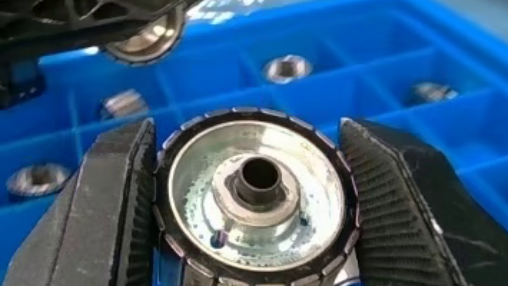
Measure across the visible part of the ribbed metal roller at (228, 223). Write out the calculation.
Real span ≈ 2.9 cm
Edges: (158, 223), (354, 223)
Span in pixels = 354 - 158 = 196 px
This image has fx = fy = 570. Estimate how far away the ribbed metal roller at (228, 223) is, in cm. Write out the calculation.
Distance from the camera = focal length · real span / span in pixels = 570 · 2.9 / 196 = 8.4 cm
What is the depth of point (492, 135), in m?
0.28
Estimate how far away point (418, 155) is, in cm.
7.9
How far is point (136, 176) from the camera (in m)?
0.08
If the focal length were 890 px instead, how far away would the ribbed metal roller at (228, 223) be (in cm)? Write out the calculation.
Distance from the camera = focal length · real span / span in pixels = 890 · 2.9 / 196 = 13.2 cm
